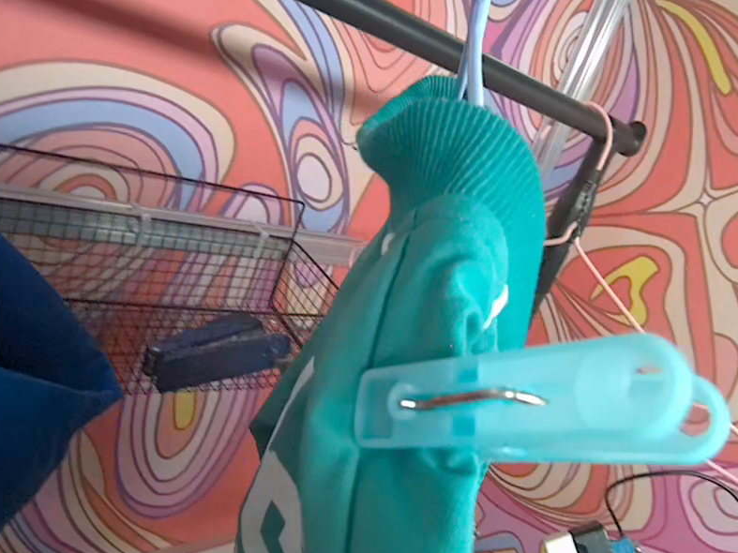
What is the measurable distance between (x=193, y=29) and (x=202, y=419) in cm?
45.7

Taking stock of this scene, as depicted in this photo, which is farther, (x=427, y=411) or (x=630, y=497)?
(x=630, y=497)

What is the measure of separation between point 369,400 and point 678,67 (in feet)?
2.98

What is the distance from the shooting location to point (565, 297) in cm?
95.0

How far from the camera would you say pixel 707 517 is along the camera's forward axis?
0.76 meters

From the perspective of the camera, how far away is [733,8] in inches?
31.21

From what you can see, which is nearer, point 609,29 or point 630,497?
point 630,497

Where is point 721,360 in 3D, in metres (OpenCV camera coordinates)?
(0.456, 0.102, 0.767)

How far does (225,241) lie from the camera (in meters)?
0.74

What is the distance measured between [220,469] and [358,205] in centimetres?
40.3

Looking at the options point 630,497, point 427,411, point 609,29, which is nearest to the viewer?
point 427,411

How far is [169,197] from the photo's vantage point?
0.70m

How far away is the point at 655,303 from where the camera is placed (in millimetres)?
843

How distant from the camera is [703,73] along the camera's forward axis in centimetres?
81.7

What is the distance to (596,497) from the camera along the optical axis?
0.88m

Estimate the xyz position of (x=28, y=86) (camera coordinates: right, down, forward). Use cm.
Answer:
(-28.8, -15.0, 58.1)

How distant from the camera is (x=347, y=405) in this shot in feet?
0.31

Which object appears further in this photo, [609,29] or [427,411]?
[609,29]

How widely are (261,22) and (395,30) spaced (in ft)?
1.15

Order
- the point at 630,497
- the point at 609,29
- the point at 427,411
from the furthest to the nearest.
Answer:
the point at 609,29 → the point at 630,497 → the point at 427,411

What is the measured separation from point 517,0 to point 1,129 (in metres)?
0.61

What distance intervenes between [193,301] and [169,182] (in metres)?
0.14

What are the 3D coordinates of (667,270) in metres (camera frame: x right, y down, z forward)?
(0.413, -0.007, 0.835)
